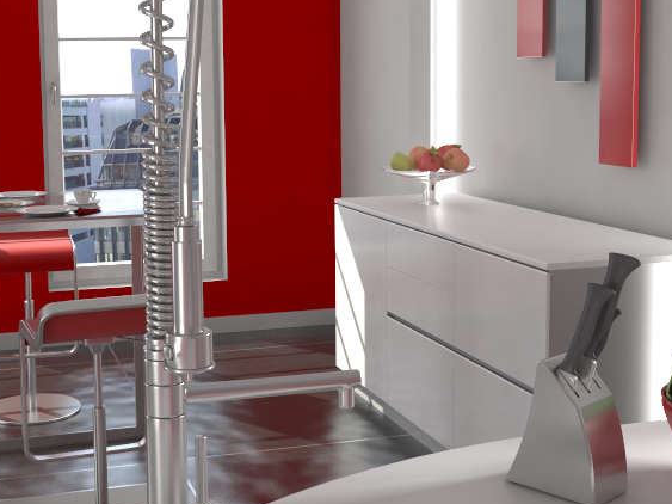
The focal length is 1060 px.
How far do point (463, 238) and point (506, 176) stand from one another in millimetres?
1164

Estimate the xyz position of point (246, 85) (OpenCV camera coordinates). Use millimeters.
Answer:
(-497, -928, 5844)

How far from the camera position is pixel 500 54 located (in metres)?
4.74

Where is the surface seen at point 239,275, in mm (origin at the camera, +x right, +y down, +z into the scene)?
(-549, 132, 6000)

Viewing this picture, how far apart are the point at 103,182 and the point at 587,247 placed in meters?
3.13

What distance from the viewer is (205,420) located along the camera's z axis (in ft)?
14.7

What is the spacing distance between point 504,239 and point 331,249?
2591 millimetres

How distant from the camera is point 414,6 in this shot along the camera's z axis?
16.7ft

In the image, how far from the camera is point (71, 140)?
5.68 meters

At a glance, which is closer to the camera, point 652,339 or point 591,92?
point 652,339

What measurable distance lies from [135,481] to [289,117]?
8.89 ft

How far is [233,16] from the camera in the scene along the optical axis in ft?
18.9

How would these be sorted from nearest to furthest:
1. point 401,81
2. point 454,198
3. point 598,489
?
1. point 598,489
2. point 454,198
3. point 401,81

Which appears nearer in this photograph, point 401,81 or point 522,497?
point 522,497

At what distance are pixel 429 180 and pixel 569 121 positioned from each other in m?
0.63

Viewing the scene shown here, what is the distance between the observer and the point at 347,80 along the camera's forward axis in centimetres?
593

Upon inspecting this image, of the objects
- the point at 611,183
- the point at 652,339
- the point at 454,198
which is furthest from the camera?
the point at 454,198

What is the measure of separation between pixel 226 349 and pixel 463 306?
2.21m

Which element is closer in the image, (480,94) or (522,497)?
(522,497)

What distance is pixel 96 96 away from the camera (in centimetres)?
568

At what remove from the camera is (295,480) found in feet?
12.6

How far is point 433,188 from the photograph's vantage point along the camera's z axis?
461 centimetres

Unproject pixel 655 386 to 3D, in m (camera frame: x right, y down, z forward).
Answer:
(0.97, 0.41, 3.39)
